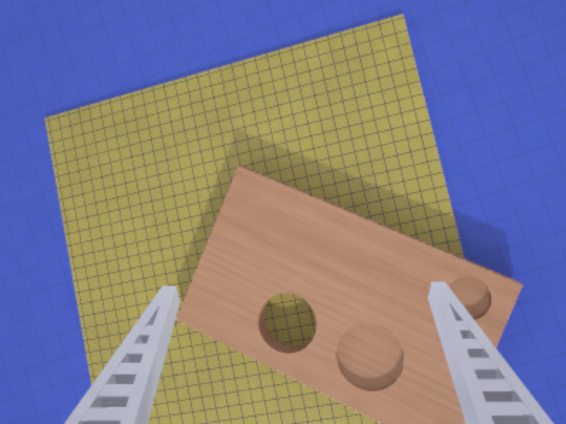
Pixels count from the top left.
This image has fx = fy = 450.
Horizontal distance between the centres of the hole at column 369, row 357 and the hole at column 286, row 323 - 56 millimeters
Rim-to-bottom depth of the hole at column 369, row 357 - 4 millimeters
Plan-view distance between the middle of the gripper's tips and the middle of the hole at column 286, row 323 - 70 millimeters
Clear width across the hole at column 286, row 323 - 38 millimeters
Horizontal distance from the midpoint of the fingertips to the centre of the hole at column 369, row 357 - 75 millimeters
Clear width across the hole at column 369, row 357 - 42 millimeters
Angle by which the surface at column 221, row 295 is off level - 0 degrees
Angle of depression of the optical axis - 77 degrees
